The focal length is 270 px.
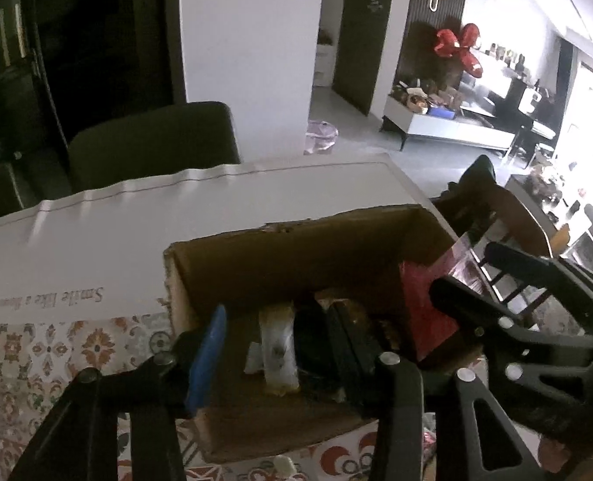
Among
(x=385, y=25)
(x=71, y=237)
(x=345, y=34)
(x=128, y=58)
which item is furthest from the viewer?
(x=345, y=34)

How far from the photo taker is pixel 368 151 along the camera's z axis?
2062 mm

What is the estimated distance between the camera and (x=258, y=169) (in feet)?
1.635

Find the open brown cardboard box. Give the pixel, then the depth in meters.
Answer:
(263,262), 0.218 meters

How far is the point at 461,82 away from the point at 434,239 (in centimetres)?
284.1

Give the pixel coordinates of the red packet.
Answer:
(424, 315)

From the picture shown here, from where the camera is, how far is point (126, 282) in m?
0.311

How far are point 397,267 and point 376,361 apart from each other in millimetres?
235

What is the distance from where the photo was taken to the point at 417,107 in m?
1.808

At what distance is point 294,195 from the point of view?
0.457 meters

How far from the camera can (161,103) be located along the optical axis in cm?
108.4

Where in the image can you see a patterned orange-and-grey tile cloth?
(41, 349)

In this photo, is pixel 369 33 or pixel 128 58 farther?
pixel 369 33

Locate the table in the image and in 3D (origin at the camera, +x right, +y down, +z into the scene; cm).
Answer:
[115, 245], at (-28.0, 0.7, 34.7)

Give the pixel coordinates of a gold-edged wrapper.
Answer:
(278, 349)

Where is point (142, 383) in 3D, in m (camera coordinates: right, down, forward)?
(-0.045, 0.043, 0.061)

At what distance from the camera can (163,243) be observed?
0.360 metres

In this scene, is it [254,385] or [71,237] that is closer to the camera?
[254,385]

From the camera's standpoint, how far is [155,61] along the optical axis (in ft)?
2.981

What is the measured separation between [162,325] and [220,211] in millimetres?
203

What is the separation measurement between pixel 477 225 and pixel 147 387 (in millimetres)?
718

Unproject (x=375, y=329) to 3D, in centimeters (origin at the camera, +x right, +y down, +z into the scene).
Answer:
(9.2, 10.2, 28.9)
